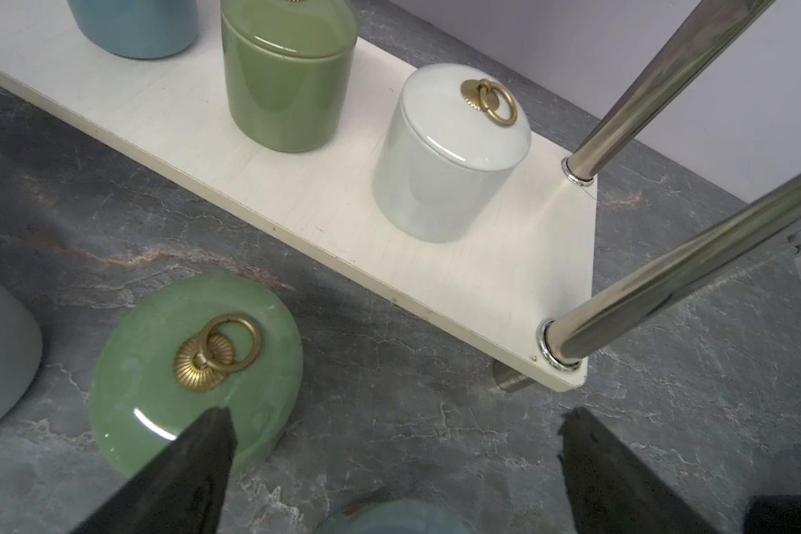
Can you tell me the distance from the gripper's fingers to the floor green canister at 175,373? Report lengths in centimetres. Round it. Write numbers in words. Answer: ten centimetres
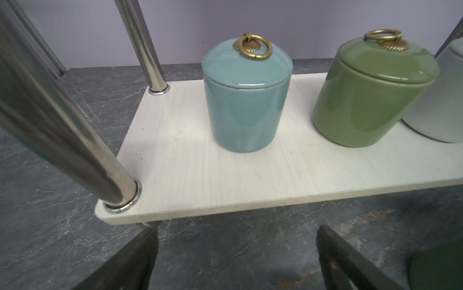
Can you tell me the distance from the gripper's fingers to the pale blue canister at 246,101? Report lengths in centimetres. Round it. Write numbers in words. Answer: eight centimetres
